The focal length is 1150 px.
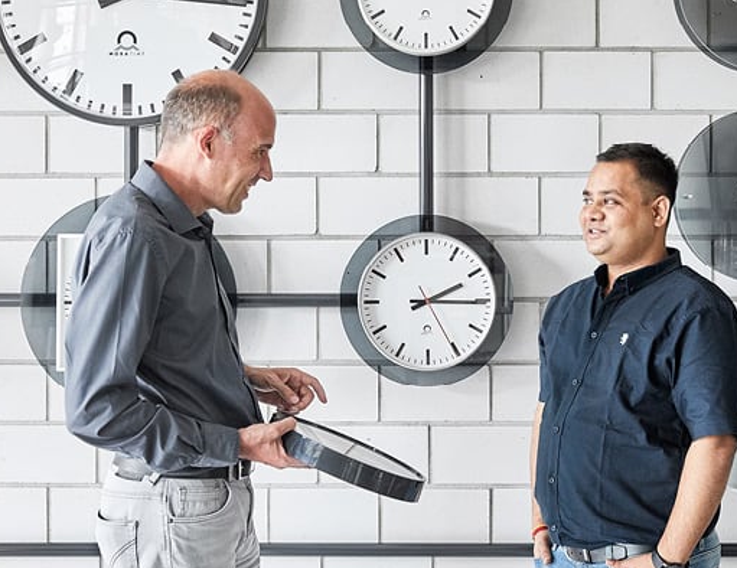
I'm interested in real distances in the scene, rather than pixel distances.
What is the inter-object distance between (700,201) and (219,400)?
1.16 metres

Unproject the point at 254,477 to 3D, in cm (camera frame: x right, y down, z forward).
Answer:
(-25, 42, 248)

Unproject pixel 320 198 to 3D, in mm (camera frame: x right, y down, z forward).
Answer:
(-102, -184, 2484)

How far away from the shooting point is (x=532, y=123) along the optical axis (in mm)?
2473

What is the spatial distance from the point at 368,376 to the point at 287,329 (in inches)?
8.0

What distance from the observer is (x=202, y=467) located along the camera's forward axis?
1.83 metres

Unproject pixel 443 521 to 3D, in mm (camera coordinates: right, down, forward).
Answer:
(164, 518, 2481)

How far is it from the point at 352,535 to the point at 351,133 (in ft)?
2.87

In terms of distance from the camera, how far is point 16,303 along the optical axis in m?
2.47

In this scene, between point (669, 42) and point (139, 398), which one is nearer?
point (139, 398)

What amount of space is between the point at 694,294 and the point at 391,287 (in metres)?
0.75

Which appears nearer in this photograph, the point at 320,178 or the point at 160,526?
the point at 160,526

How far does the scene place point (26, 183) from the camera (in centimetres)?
251

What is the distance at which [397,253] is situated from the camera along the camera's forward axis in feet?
7.93

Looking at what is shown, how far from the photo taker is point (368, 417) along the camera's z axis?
8.14ft

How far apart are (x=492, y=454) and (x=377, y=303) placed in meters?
0.42

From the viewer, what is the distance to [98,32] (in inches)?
96.4

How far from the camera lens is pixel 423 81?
2.45m

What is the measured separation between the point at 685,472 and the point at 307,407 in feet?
2.71

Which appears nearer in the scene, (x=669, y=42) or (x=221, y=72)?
(x=221, y=72)

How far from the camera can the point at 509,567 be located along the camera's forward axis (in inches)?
98.1
